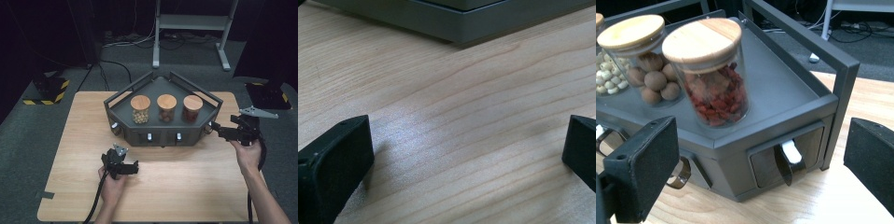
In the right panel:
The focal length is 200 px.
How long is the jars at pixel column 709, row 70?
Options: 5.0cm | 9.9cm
9.9cm
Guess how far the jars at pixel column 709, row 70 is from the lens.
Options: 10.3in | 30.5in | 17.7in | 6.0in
6.0in
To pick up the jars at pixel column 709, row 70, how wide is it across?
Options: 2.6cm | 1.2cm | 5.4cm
5.4cm
